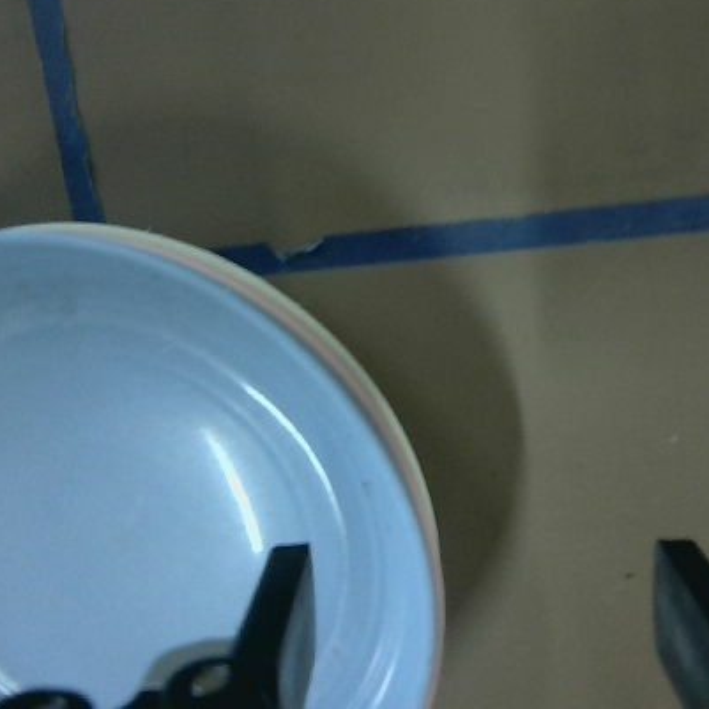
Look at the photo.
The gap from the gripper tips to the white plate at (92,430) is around 5.9 inches.
